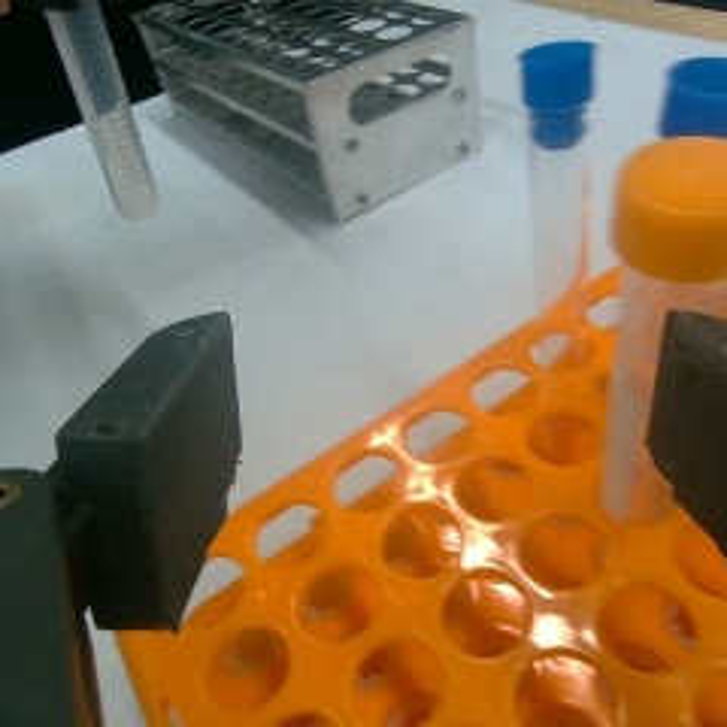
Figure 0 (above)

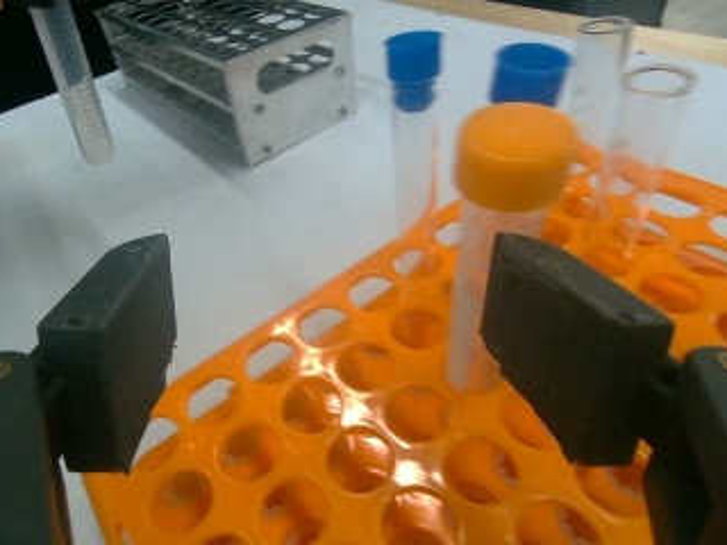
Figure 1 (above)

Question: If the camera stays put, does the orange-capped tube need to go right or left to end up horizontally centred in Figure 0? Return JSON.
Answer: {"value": "left"}

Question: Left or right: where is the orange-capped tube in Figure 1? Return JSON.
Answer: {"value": "right"}

